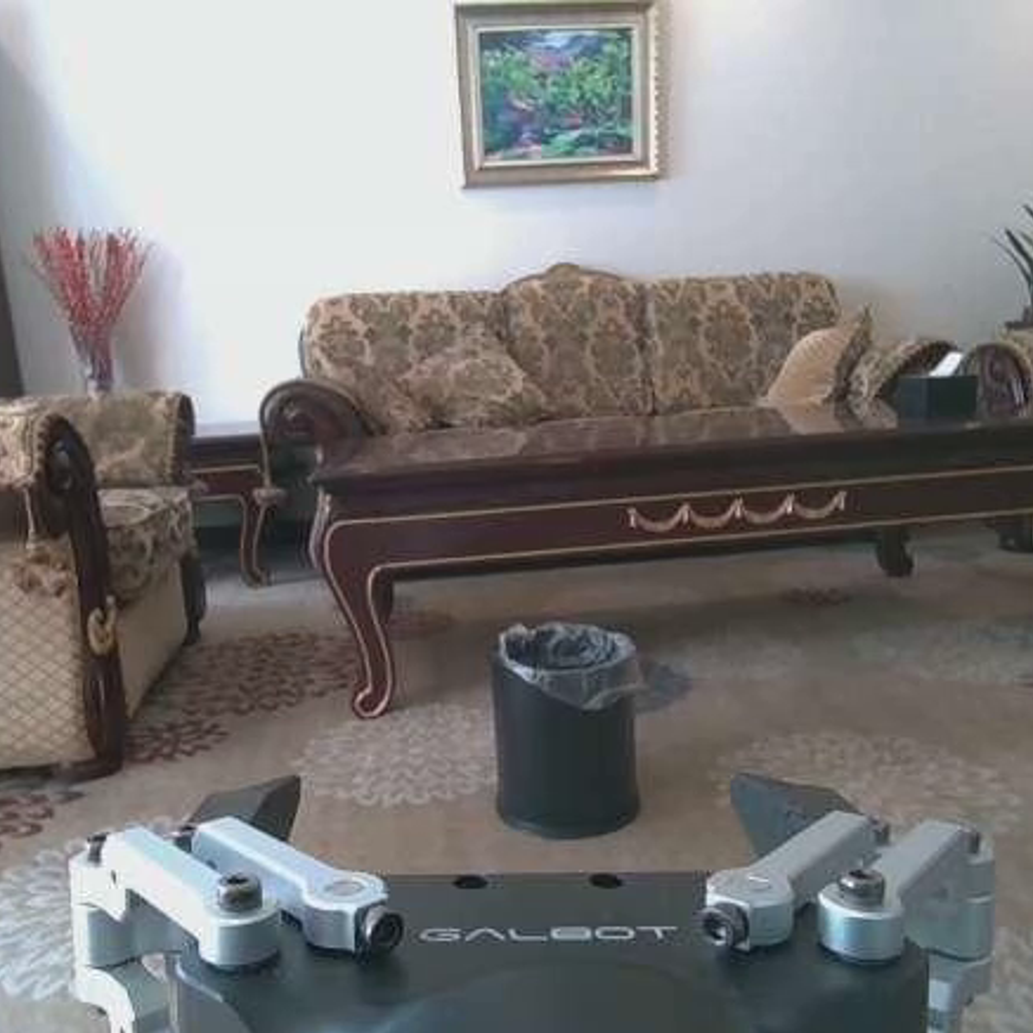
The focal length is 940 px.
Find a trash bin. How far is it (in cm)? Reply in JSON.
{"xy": [566, 729], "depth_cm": 133.7}
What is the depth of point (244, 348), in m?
3.72
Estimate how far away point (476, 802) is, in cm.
151.5
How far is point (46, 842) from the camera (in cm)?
146.9
